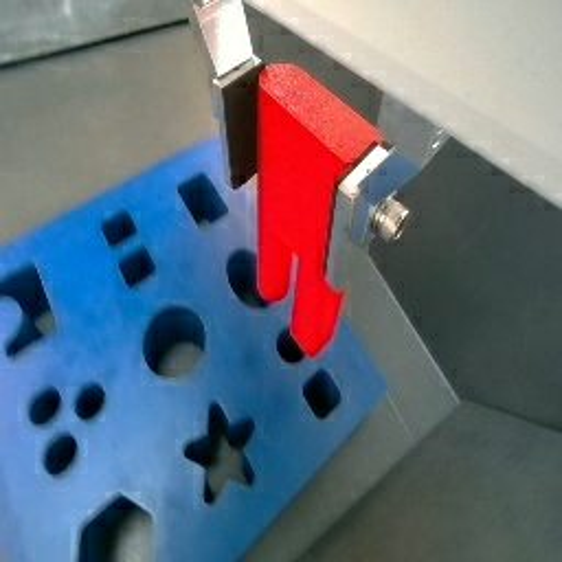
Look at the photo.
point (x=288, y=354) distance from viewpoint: 27 centimeters.
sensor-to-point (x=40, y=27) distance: 41 centimeters.
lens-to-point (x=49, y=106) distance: 38 centimeters.
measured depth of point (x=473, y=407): 28 centimeters.
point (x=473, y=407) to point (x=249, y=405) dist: 19 centimeters.
